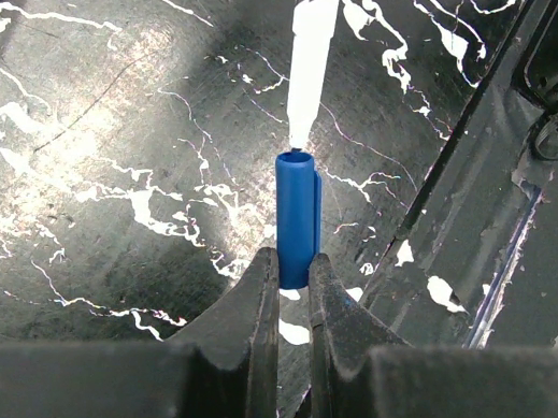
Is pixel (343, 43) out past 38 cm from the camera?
No.
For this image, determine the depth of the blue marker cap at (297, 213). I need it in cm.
About 13 cm.
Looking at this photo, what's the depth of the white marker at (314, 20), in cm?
About 11 cm.
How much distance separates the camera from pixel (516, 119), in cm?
About 27 cm.
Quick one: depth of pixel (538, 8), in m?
About 0.28 m.
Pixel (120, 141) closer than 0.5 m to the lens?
Yes.
